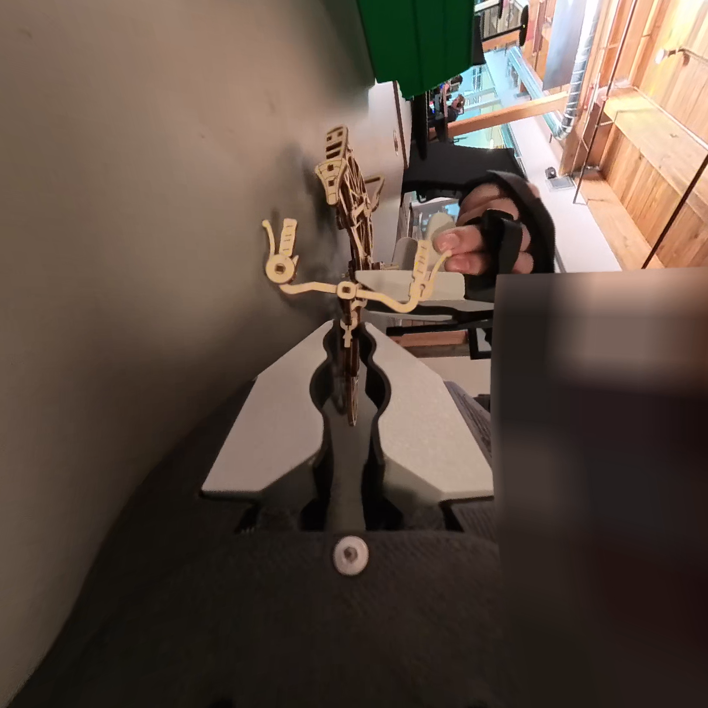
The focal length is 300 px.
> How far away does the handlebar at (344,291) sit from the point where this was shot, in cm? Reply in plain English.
The camera sees the handlebar at (344,291) at a depth of 13.3 centimeters.
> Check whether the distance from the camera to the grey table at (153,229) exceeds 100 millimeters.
no
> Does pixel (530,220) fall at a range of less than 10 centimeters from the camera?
no
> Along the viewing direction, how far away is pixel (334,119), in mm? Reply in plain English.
The distance from the camera to pixel (334,119) is 206 millimeters.
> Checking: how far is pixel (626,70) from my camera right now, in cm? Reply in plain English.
Pixel (626,70) sits 421.8 centimeters from the camera.
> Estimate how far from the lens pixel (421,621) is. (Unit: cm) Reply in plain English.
In camera coordinates, pixel (421,621) has a depth of 4.3 centimeters.
